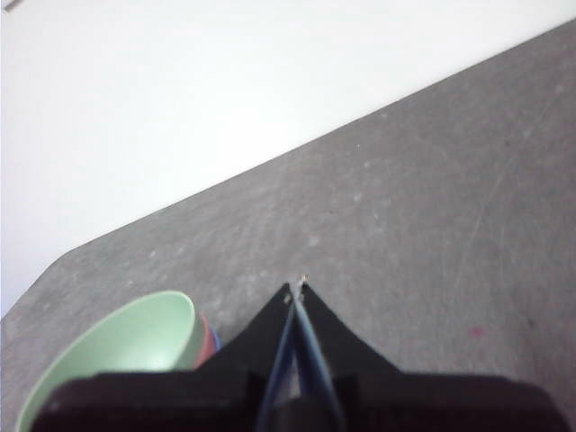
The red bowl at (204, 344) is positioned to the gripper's left.
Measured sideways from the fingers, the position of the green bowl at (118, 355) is 6.6 inches left.
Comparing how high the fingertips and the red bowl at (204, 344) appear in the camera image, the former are higher.
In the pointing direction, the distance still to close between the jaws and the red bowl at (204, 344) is 5.6 inches.
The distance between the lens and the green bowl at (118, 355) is 15.3 inches.
